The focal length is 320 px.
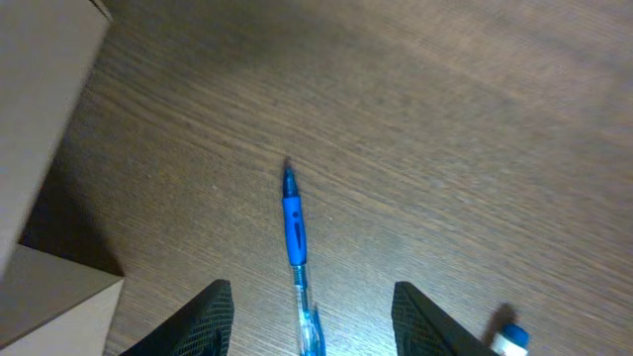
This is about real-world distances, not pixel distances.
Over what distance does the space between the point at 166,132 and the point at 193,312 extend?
155mm

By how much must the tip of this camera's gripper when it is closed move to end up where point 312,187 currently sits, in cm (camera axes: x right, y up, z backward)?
(-0.1, 2.8, -10.5)

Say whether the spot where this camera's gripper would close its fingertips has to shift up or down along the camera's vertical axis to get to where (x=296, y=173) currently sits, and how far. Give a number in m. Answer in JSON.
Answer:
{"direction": "up", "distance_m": 0.037}

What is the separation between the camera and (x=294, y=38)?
196mm

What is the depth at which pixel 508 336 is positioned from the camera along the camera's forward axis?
0.194 m

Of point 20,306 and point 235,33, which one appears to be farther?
point 235,33

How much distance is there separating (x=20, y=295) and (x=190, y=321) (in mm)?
146

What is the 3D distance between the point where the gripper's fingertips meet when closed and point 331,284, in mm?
113

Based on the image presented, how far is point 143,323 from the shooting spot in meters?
0.204

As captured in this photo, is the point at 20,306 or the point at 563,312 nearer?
the point at 20,306

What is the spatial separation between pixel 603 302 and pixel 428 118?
0.527ft

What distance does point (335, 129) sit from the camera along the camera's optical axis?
198 millimetres

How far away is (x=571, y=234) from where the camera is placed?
0.199 meters

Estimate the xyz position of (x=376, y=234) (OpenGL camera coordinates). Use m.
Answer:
(0.039, -0.036, -0.200)

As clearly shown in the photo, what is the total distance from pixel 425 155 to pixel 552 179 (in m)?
0.081

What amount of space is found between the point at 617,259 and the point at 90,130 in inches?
13.39

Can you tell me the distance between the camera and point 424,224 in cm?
20.0

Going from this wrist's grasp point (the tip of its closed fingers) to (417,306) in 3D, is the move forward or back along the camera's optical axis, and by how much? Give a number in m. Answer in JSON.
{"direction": "back", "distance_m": 0.020}

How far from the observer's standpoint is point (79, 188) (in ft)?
0.659

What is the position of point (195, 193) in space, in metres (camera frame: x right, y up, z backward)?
(-0.074, -0.010, -0.200)

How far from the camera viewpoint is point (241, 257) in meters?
0.202

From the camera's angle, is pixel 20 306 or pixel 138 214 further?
pixel 138 214

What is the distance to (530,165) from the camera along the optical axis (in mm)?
197

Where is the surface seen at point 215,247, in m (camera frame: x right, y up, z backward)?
(-0.062, -0.045, -0.202)

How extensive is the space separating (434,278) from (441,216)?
1.56 inches
